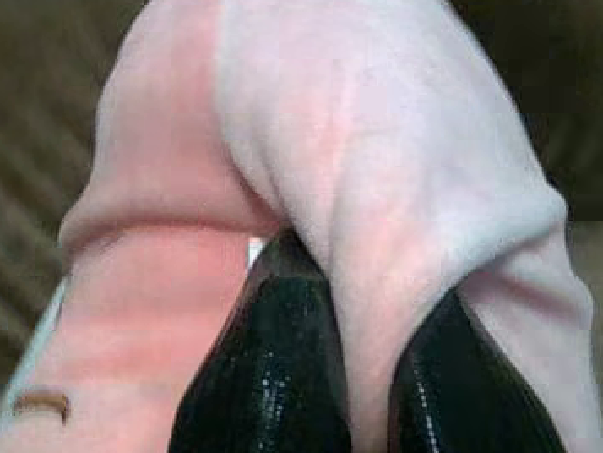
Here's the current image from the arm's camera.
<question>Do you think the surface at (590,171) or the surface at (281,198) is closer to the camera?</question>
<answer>The surface at (281,198) is in front.</answer>
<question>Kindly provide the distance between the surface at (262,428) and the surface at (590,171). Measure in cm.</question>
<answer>About 60.8 cm.</answer>
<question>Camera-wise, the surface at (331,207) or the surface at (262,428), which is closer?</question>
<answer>Going with the surface at (262,428).</answer>
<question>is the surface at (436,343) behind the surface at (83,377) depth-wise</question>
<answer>no</answer>
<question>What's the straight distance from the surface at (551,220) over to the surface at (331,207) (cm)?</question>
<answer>The distance is about 3.9 cm.</answer>
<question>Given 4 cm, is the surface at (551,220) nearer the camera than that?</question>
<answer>no</answer>
